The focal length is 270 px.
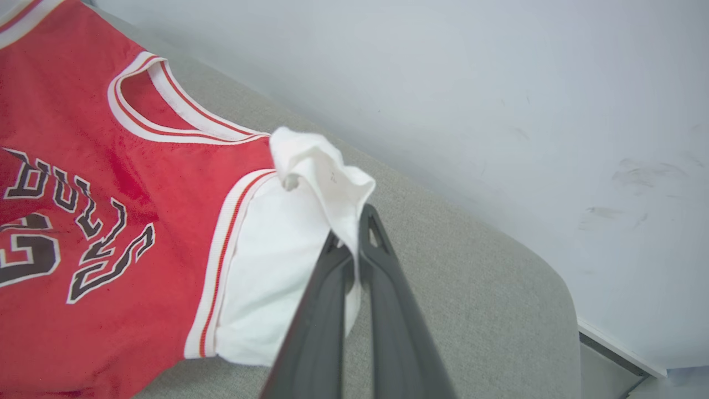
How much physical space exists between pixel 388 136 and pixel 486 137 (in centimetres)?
19.3

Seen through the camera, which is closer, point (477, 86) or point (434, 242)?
point (434, 242)

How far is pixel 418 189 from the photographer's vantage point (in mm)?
396

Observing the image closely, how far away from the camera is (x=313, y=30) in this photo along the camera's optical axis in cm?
48.7

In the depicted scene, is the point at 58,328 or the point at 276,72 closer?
the point at 58,328

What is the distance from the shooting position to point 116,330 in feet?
0.591

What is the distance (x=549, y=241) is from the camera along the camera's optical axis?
0.593 meters

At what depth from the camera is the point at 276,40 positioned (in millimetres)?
532

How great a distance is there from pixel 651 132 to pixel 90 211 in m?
0.700

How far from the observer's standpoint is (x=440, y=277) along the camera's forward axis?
1.048 ft

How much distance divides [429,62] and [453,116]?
10.6 centimetres

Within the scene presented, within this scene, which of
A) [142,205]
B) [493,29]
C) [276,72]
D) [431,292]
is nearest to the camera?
[142,205]

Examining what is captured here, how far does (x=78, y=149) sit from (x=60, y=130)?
2.8 centimetres

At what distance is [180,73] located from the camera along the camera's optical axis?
0.394 metres

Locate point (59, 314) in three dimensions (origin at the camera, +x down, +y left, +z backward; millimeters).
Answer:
(84, 208, -179)

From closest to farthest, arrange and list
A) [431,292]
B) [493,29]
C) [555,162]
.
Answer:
1. [431,292]
2. [493,29]
3. [555,162]

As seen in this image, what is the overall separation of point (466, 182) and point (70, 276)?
0.606 meters

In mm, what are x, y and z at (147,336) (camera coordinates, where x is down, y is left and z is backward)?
(96, 141, -179)

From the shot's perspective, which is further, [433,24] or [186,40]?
[186,40]

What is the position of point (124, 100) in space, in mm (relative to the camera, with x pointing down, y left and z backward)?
(-95, 226, -260)

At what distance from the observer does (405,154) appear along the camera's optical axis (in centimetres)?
59.5

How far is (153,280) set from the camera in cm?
20.2

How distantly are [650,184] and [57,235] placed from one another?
77.2cm
